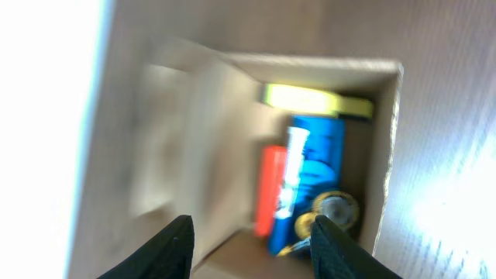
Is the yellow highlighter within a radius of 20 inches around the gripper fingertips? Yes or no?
yes
